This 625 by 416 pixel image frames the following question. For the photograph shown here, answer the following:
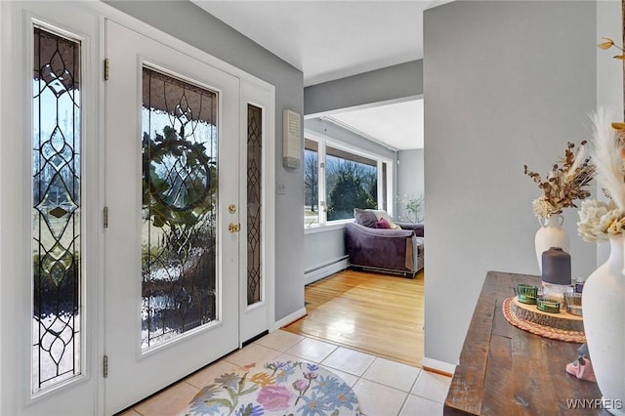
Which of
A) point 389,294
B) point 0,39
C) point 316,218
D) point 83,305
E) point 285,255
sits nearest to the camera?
point 0,39

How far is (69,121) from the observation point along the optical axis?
1448 millimetres

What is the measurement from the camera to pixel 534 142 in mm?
1771

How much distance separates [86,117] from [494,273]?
215 cm

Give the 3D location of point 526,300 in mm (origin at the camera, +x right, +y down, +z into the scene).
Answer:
(712, 307, 1016)

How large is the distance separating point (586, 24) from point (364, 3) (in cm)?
125

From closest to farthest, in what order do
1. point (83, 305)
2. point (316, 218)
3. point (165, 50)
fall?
point (83, 305) < point (165, 50) < point (316, 218)

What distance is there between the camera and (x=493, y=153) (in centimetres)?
187

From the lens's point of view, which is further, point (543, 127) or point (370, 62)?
point (370, 62)

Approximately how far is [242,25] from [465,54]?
1561 mm

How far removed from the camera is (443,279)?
204cm

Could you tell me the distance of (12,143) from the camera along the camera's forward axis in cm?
125

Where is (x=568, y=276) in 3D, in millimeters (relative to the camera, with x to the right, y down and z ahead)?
(890, 239, 1062)

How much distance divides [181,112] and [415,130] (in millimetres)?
4533

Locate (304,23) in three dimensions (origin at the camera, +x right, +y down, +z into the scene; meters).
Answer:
(-0.06, -1.36, 2.25)

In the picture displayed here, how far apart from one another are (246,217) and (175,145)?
2.51 ft

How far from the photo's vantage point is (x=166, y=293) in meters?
1.89

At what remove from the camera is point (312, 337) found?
257 centimetres

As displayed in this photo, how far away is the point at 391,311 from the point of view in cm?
317

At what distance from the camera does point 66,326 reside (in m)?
1.46

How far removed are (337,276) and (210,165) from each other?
305 cm

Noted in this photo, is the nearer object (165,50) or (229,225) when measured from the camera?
(165,50)

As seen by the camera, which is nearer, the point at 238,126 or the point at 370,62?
the point at 238,126
